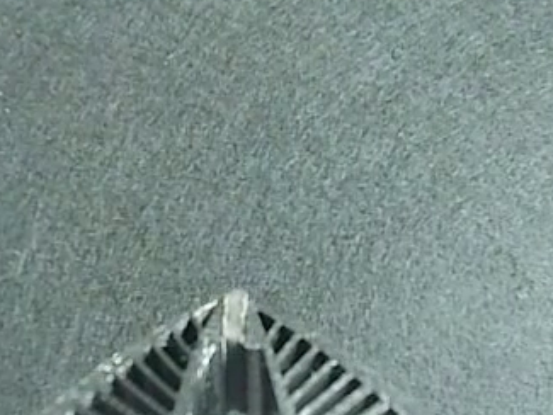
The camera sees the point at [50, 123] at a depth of 18.9 cm.
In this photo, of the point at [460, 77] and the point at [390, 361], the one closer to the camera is the point at [390, 361].
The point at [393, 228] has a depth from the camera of 18.8 cm.
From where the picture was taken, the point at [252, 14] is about 20.7 cm away.
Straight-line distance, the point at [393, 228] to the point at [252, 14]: 7.0 cm.
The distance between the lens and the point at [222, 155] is 19.1 cm.
